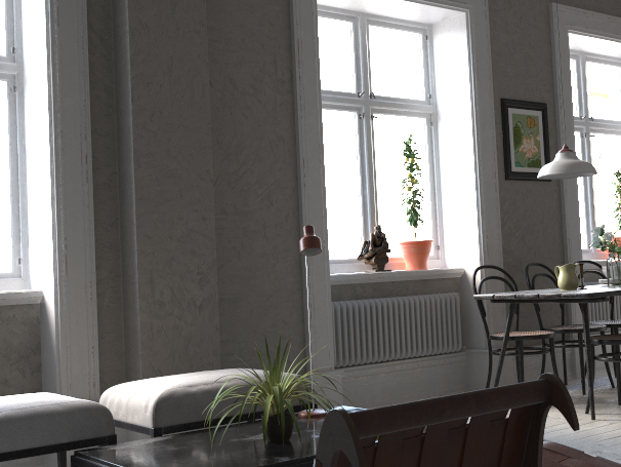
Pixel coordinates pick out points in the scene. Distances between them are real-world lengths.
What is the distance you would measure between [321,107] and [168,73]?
115 cm

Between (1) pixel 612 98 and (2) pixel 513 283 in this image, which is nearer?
(2) pixel 513 283

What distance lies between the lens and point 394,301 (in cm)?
616

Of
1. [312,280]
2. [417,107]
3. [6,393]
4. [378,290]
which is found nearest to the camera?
[6,393]

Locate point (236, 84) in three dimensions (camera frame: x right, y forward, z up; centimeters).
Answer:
(-44, 541, 88)

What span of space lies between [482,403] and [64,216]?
357 centimetres

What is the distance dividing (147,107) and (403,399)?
2739 millimetres

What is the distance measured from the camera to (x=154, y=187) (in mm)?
4847

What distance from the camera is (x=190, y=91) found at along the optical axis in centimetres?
500

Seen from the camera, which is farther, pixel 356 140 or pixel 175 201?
pixel 356 140

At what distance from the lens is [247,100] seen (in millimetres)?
5445

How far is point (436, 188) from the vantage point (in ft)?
22.3

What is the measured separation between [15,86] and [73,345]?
1465 mm

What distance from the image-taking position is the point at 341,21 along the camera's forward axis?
6420 millimetres

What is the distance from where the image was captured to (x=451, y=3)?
646cm

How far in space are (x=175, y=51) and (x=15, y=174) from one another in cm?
109

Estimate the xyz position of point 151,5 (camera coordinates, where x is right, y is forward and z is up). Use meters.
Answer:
(-0.85, 4.90, 1.22)

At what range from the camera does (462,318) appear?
6.64 m

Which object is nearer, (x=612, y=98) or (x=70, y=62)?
(x=70, y=62)

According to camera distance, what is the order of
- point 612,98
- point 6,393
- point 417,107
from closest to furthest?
point 6,393 < point 417,107 < point 612,98

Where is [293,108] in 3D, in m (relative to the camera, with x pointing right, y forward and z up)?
(-0.10, 5.64, 0.78)

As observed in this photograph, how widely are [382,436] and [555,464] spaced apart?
127 centimetres

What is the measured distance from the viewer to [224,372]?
4.32 metres
